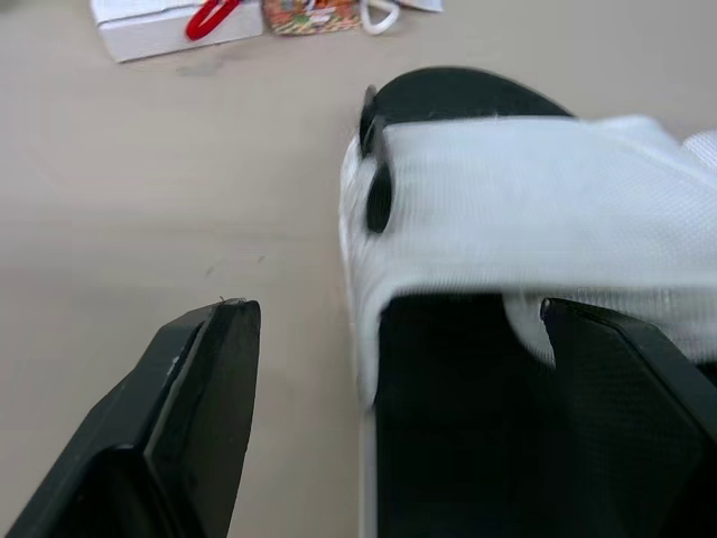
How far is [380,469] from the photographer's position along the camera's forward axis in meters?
0.097

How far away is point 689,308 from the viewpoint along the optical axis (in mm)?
98

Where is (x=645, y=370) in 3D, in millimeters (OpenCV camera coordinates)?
(44, 15, 66)

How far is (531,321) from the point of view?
100 mm

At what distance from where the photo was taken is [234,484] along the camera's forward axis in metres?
0.075

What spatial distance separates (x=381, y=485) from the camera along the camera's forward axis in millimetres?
94

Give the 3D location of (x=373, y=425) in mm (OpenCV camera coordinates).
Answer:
(4, 36, 102)

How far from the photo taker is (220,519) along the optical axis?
6.7 centimetres

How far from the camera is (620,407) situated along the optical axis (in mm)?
72

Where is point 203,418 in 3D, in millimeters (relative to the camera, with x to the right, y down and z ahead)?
(-22, 21, 63)

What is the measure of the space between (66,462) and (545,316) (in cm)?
9.1

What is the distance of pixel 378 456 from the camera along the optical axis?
0.099 m

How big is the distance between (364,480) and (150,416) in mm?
56

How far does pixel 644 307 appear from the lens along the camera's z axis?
99 mm
